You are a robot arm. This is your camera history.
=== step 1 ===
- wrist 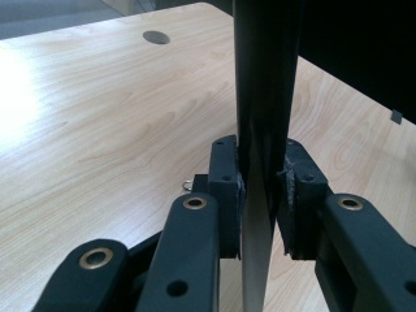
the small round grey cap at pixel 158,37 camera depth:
0.521 m
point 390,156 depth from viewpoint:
0.442 m
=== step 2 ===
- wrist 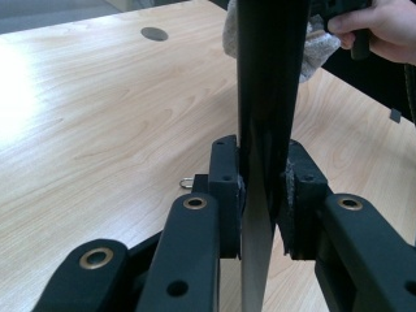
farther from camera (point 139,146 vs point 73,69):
Point 73,69
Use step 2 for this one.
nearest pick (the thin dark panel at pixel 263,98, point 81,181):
The thin dark panel at pixel 263,98
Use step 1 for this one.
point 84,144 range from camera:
0.322 m
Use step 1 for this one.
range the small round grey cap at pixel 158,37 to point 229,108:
0.212 m
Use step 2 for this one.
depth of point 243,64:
0.069 m
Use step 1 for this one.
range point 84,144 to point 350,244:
0.314 m
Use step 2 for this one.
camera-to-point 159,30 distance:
0.528 m
